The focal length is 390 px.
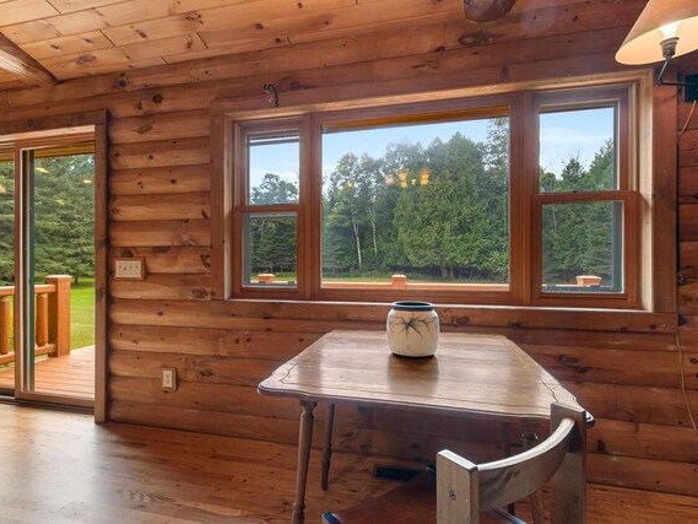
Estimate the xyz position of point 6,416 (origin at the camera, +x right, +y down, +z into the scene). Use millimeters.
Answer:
(-2283, 1031, 2527)

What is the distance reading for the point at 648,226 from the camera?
6.05 feet

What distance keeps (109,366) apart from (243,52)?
211 centimetres

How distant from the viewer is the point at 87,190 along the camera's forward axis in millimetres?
2720

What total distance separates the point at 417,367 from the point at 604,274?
125 centimetres

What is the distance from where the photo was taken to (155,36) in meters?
2.15

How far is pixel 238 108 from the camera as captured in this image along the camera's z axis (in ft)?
7.30

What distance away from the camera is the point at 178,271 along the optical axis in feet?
7.71

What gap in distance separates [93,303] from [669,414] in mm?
3300

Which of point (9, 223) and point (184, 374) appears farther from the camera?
point (9, 223)

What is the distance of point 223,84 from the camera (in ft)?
7.42

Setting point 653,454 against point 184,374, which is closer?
point 653,454

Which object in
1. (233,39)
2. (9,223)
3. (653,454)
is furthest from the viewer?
(9,223)

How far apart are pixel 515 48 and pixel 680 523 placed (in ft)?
7.18

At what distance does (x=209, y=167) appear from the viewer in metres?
2.30

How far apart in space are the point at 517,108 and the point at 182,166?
191 centimetres

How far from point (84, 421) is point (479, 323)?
2516mm

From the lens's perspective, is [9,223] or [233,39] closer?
[233,39]

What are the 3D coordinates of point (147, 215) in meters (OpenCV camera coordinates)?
(-1.26, -0.29, 2.39)

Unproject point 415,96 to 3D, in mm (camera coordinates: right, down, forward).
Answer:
(345, -870, 2052)

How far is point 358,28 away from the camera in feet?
6.70

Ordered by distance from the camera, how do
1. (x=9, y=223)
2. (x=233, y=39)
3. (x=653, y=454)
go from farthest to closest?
1. (x=9, y=223)
2. (x=233, y=39)
3. (x=653, y=454)

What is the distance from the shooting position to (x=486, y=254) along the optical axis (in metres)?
2.08
